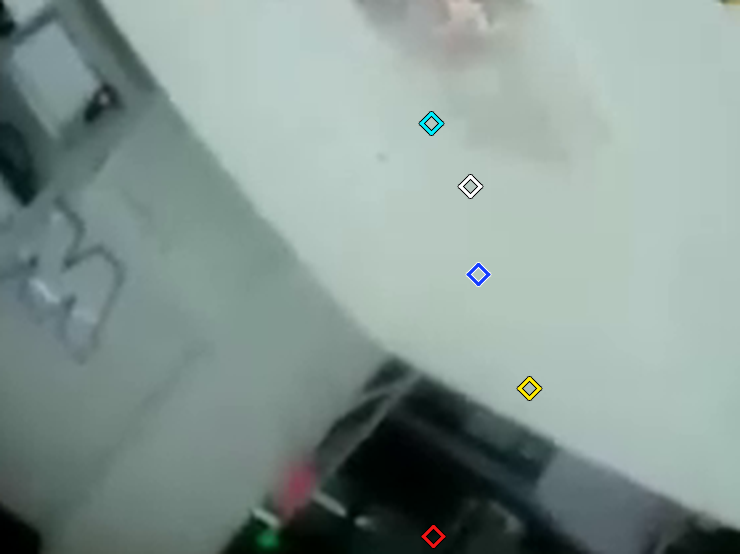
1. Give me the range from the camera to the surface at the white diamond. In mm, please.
~335 mm.
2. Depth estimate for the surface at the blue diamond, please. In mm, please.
~439 mm.
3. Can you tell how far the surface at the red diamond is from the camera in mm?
~3320 mm.
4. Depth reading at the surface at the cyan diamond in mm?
~312 mm.
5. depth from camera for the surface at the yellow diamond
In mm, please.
~592 mm.
